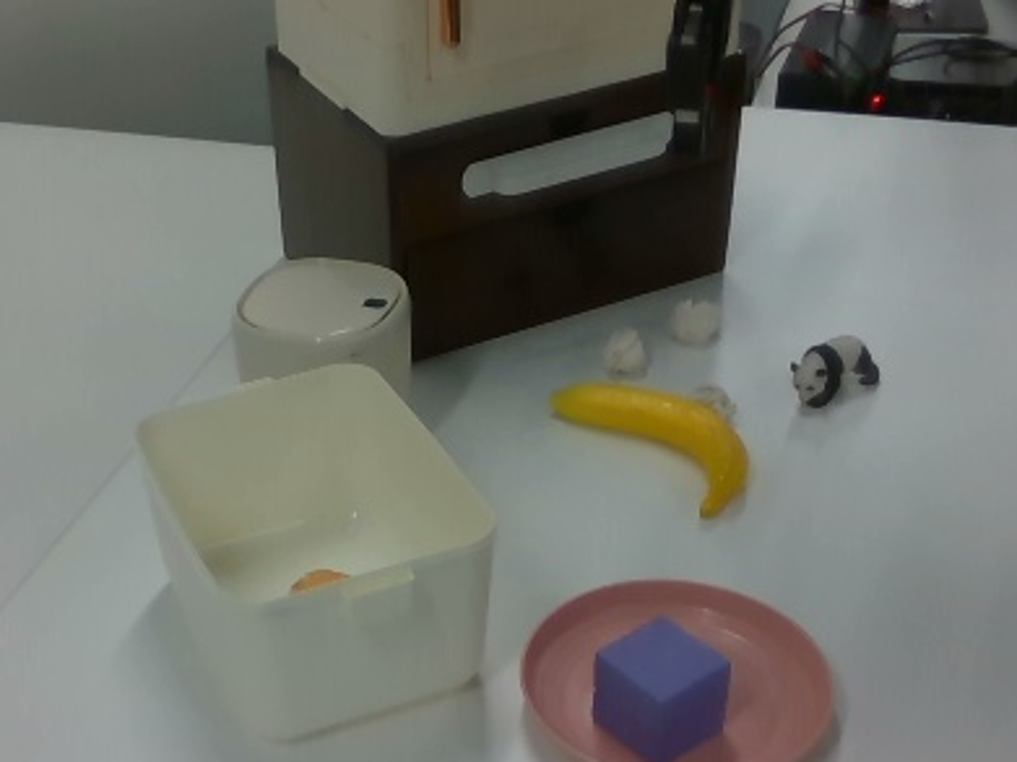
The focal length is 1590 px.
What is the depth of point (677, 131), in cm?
113.0
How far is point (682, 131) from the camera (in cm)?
112.8
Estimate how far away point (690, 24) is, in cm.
106.3
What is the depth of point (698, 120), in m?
1.127
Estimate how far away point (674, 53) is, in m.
1.062
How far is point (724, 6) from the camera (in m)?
1.082
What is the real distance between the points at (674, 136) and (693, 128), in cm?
1.8
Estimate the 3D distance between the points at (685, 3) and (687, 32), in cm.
2.3
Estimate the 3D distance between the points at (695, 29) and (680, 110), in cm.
7.1
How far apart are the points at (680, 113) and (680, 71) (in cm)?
5.0
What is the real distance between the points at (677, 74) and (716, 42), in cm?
4.2
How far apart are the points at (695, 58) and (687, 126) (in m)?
0.071
